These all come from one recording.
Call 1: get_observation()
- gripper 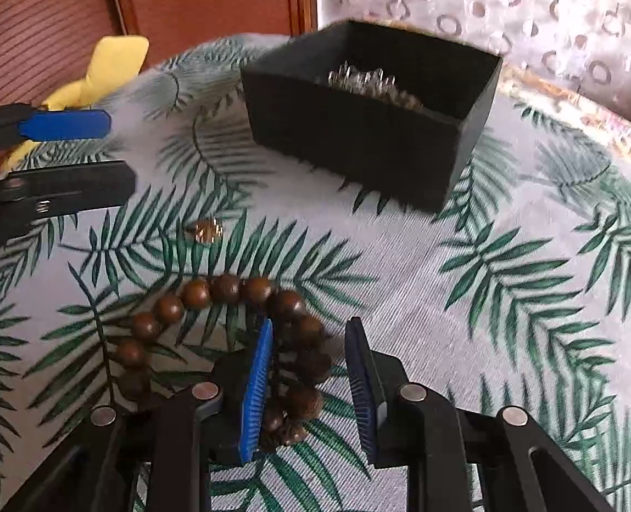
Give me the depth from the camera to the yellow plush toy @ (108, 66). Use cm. Measured from the camera, the yellow plush toy @ (108, 66) is 45.4 centimeters away.
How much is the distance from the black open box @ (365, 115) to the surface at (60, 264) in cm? The segment joining the black open box @ (365, 115) and the surface at (60, 264) has a length of 18.9 centimeters.
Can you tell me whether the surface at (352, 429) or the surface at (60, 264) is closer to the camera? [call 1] Of the surface at (352, 429) and the surface at (60, 264), the shallower in depth is the surface at (352, 429).
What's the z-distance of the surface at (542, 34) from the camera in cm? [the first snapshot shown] The surface at (542, 34) sits 122.2 centimeters from the camera.
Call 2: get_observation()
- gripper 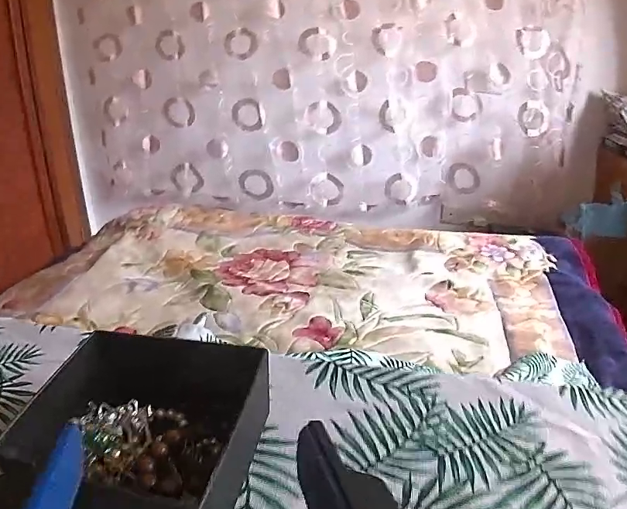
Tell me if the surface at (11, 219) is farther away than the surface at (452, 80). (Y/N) N
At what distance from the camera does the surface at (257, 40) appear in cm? Judging by eye, the surface at (257, 40) is 190.4 centimeters from the camera.
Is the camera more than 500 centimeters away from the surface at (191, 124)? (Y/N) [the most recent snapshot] N
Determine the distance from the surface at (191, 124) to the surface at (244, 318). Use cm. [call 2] The straight-line distance between the surface at (191, 124) and the surface at (244, 318) is 139.7 centimeters.
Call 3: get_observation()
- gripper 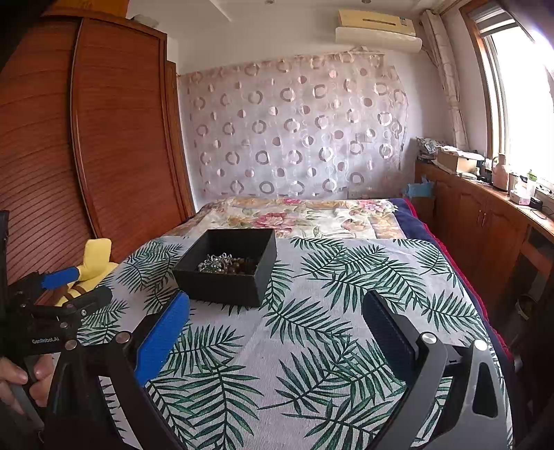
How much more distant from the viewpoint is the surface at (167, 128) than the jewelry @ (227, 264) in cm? The surface at (167, 128) is farther from the camera than the jewelry @ (227, 264) by 81.0 centimeters.
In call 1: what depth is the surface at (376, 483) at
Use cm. Along the camera's viewing axis, the surface at (376, 483) is 9.7 centimeters out.
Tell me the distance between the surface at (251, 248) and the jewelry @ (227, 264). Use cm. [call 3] From the surface at (251, 248) to the jewelry @ (227, 264) it is 5.2 centimeters.
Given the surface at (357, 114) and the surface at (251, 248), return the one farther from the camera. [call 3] From the camera's viewpoint, the farther of the surface at (357, 114) and the surface at (251, 248) is the surface at (357, 114).
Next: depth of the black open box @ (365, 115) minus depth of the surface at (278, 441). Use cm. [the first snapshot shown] From the viewpoint, the black open box @ (365, 115) is farther than the surface at (278, 441) by approximately 4.1 centimeters.
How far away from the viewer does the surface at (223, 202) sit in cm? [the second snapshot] The range from the camera to the surface at (223, 202) is 221.5 centimeters.
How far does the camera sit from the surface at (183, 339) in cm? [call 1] The camera is separated from the surface at (183, 339) by 13.3 centimeters.
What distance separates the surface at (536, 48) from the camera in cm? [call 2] Seen from the camera, the surface at (536, 48) lies at a depth of 173.6 centimeters.
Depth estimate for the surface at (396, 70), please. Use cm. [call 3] From where the picture was taken, the surface at (396, 70) is about 138.5 centimeters away.
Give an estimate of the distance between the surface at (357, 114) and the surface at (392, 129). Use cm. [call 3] A straight line from the surface at (357, 114) to the surface at (392, 129) would be 37.8 centimeters long.
